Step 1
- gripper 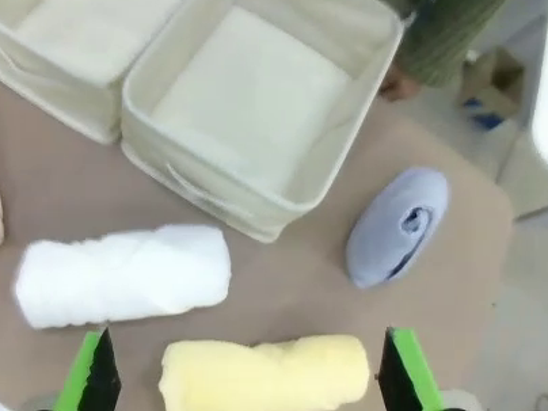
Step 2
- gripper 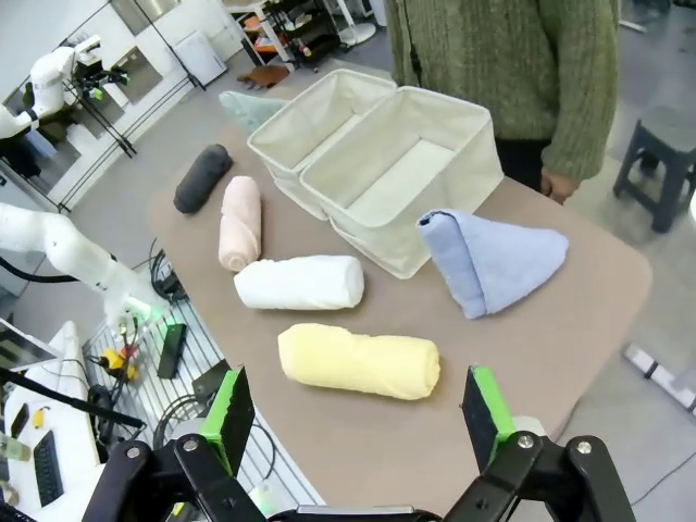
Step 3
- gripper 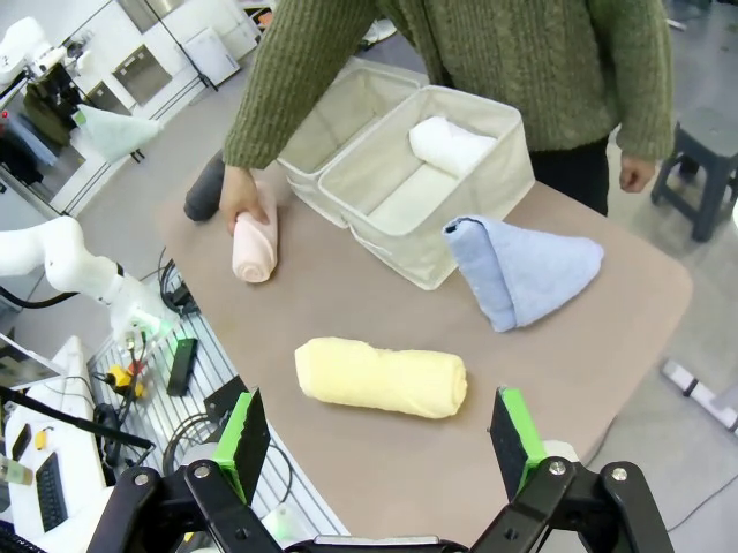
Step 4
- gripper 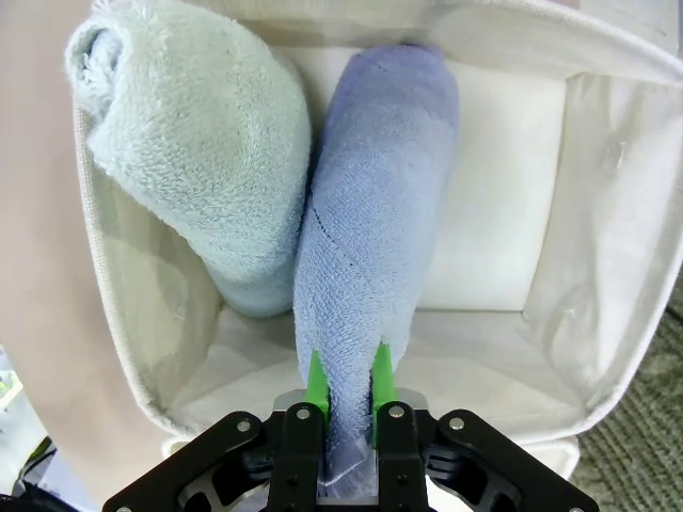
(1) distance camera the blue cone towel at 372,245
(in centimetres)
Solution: 14.2 cm.
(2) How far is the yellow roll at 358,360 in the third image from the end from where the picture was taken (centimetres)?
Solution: 51.7 cm.
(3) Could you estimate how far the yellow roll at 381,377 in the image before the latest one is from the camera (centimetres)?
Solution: 51.7 cm.
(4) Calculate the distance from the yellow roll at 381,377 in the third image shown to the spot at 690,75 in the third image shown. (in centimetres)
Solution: 259.4 cm.
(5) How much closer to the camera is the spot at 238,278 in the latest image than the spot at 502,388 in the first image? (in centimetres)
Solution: 148.4 cm.
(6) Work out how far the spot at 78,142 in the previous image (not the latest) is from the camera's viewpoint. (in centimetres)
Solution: 341.4 cm.
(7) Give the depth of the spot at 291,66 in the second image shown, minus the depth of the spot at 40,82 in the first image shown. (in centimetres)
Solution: 260.9 cm.
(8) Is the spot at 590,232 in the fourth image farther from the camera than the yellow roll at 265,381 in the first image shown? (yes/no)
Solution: No.
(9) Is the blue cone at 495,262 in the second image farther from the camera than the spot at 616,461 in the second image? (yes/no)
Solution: No.
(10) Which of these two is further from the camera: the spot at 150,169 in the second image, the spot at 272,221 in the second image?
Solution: The spot at 150,169 in the second image.
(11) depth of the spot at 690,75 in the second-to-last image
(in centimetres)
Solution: 169.8 cm.
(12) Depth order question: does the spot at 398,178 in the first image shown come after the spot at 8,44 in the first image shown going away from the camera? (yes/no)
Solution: Yes.
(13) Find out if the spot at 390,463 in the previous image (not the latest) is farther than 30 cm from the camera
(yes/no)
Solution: Yes.
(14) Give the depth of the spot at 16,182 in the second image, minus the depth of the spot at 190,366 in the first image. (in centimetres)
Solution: 258.1 cm.
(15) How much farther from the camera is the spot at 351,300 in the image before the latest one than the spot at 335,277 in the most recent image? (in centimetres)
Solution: 54.8 cm.
